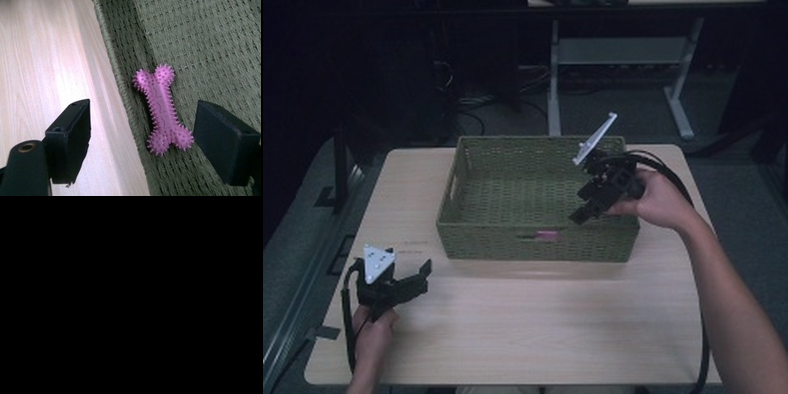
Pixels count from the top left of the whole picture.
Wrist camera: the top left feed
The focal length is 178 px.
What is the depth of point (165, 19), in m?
0.288
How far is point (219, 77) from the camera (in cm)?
25.7
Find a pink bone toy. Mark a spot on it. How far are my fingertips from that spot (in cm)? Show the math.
Where the fingertips would meet: at (139, 108), depth: about 11.2 cm
Pink bone toy: at (161, 109), depth: about 22.7 cm
Forward = object depth - fingertip depth = 22.7 - 11.2 = 11.5 cm
Right of the fingertips: about 3.8 cm
Down from the fingertips: about 0.9 cm
Distance = sqrt(forward^2 + right^2 + down^2) = sqrt(11.5^2 + 3.8^2 + 0.9^2) = 12.1 cm
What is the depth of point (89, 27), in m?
0.306
